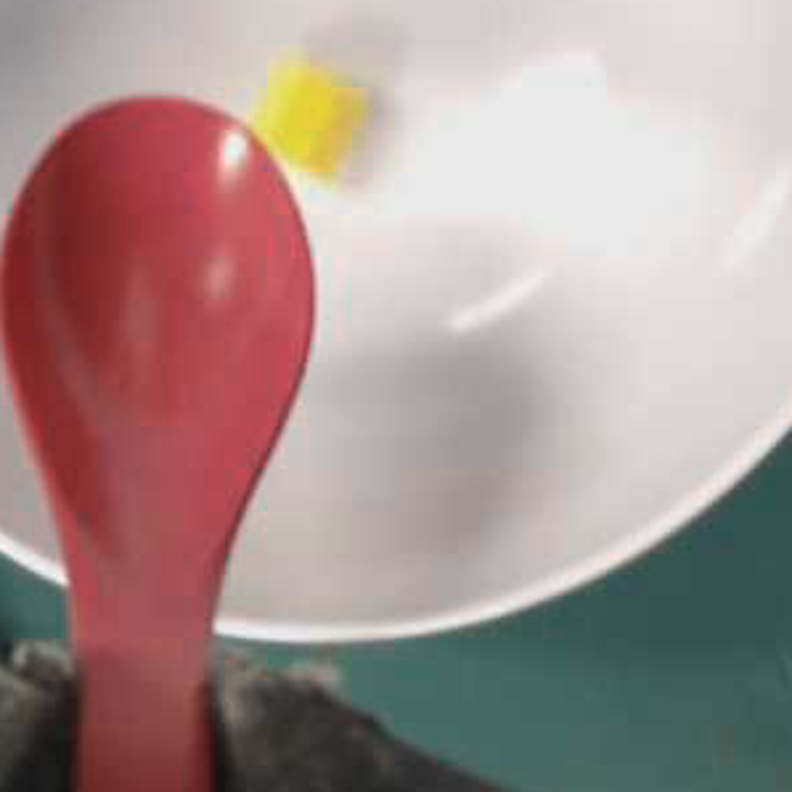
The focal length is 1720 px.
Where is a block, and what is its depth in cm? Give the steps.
Location: (308, 117)
Endpoints: (264, 93), (356, 139)
Size in the image = sqrt((356 - 264)^2 + (139 - 93)^2) = 103 px
Actual size: about 1.6 cm
Depth = focal length * actual size / size in the image = 1720 * 1.6 / 103 = 26.7 cm
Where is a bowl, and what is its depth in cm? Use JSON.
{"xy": [660, 411], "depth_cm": 23.2}
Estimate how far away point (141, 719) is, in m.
0.158
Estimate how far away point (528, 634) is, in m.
0.285
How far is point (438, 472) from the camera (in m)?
0.257
